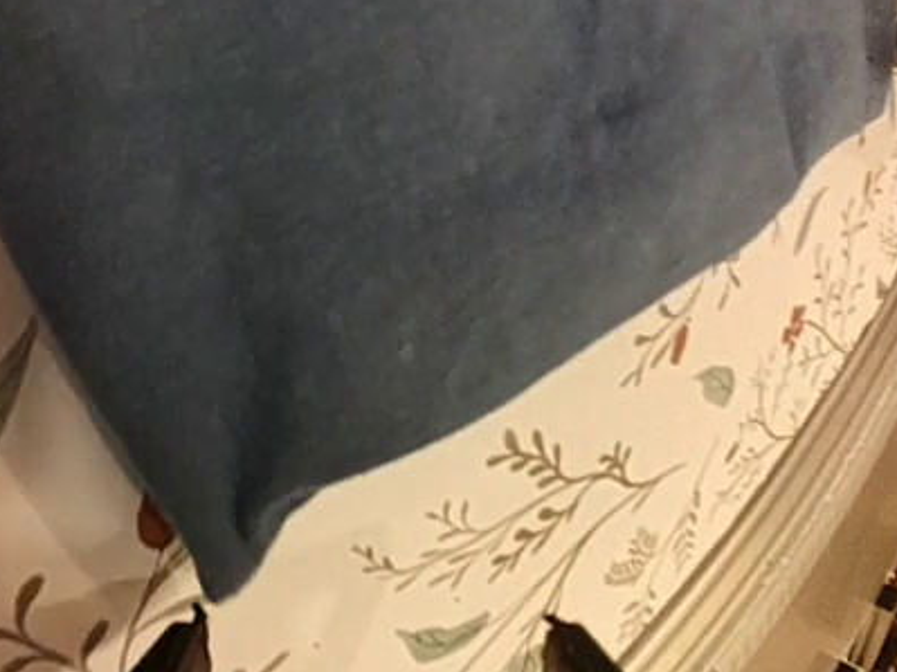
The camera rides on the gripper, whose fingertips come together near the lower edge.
In the wrist camera view, aligning the jaws with the navy fabric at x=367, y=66 takes a move of 0.0 inches left and 2.8 inches up.
In the gripper's forward direction, the gap from the tips to the navy fabric measures 1.1 inches.
